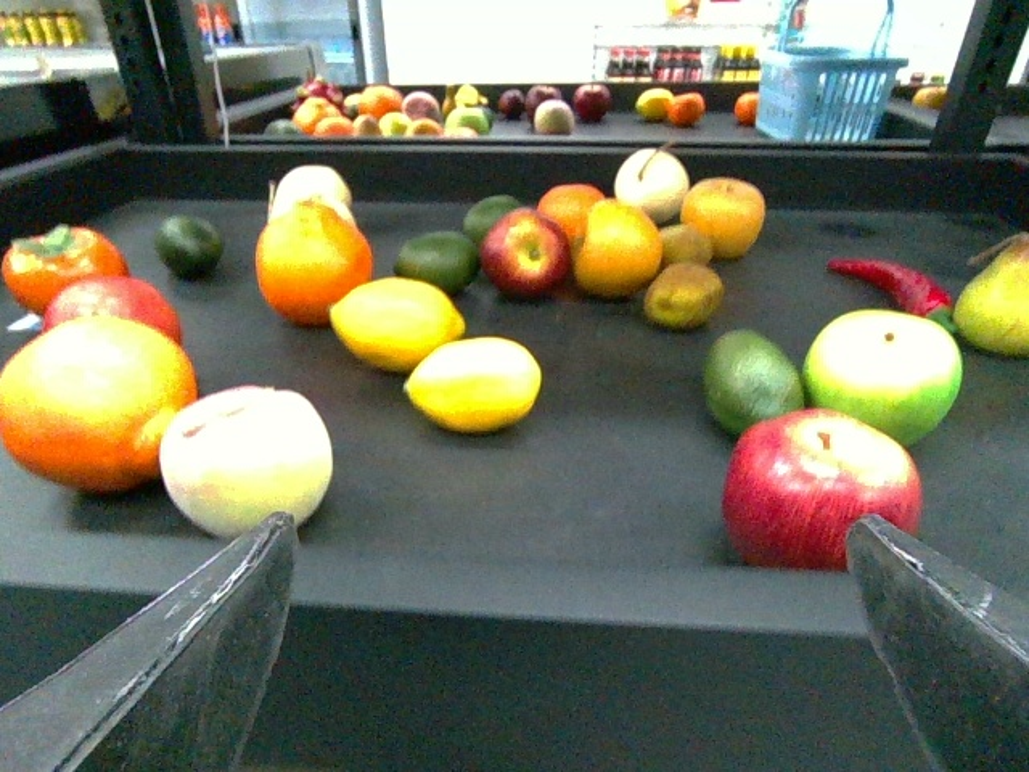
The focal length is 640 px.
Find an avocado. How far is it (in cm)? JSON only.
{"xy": [748, 378], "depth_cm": 38.0}
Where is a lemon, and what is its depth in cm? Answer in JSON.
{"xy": [475, 383], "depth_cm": 38.3}
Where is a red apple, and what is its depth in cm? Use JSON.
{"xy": [819, 481], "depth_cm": 25.1}
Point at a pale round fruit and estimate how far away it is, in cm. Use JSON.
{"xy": [245, 459], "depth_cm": 28.2}
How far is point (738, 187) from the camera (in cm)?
67.5
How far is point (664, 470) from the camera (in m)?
0.370
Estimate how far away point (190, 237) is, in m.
0.618
